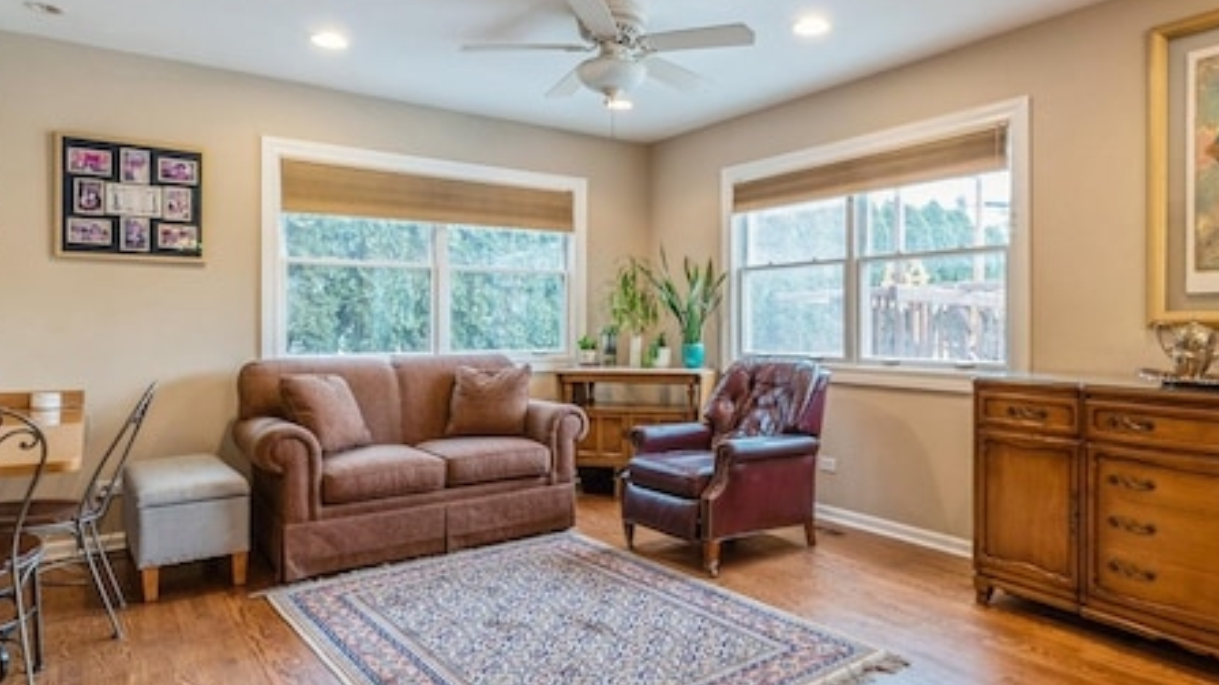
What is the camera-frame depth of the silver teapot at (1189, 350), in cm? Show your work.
Edge pixels: (1153, 333), (1217, 333)
Physical size across the line of sight ≈ 23.9 cm
Size in pixels = 1217 - 1153 = 64 px
Focal length ≈ 820 px
Distance = focal length · physical size / size in pixels = 820 · 23.9 / 64 = 306.2 cm
